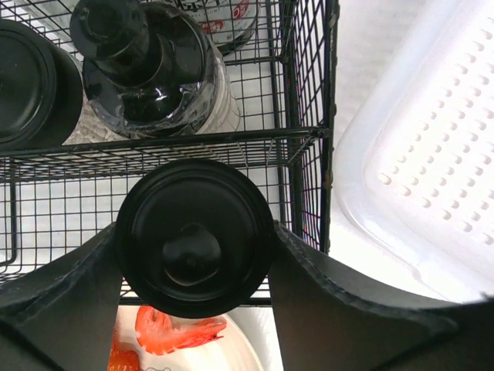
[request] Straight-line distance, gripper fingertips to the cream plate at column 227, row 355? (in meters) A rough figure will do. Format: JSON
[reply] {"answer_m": 0.17}
